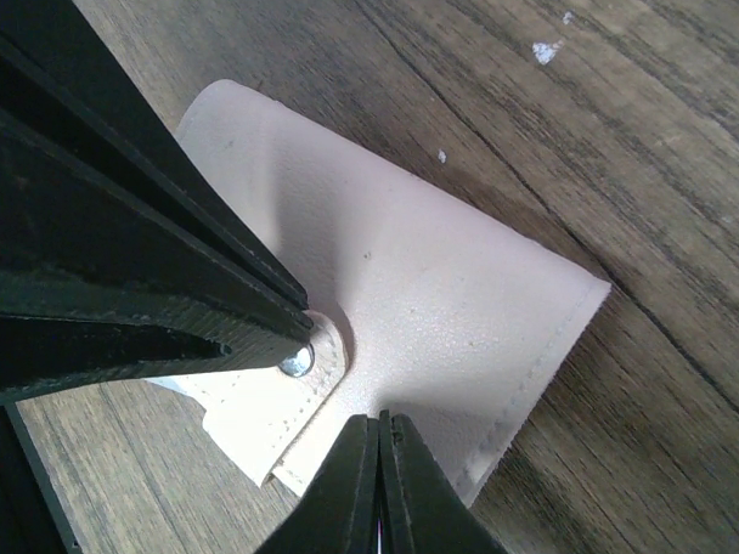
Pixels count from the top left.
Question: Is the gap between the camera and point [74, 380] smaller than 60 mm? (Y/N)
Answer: N

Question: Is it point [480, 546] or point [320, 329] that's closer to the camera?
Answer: point [480, 546]

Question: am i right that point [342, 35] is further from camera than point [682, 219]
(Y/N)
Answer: Y

